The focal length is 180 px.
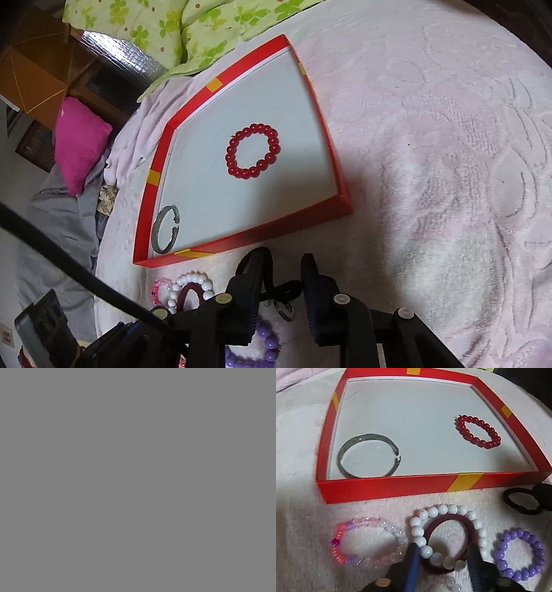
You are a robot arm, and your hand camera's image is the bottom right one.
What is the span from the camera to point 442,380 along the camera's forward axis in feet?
1.085

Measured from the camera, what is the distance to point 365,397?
254mm

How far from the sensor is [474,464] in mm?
200

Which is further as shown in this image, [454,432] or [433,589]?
[454,432]

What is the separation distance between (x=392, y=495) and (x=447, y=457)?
7.9 centimetres

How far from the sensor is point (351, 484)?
134 mm

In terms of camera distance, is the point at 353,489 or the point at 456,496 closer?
the point at 353,489

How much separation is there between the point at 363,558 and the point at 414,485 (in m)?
0.072

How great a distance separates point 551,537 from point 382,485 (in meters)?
0.190

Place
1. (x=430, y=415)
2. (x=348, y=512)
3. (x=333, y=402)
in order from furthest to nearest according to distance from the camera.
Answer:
(x=430, y=415), (x=333, y=402), (x=348, y=512)

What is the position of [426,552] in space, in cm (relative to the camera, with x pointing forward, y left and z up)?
(12.8, -0.8, -5.3)

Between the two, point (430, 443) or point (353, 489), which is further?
point (430, 443)

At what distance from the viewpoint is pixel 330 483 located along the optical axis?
0.414 feet

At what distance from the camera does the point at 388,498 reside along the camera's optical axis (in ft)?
0.529

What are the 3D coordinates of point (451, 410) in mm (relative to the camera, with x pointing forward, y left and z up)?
(263, -54, 107)

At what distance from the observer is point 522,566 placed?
5.28 inches

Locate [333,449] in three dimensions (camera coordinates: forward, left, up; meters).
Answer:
(0.181, 0.086, 0.034)

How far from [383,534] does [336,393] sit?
0.641ft

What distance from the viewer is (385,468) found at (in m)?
0.175

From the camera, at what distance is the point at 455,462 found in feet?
0.645

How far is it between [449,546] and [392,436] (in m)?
0.134

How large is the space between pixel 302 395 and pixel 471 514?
34.3 centimetres

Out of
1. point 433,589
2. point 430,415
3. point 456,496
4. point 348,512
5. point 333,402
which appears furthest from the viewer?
point 430,415
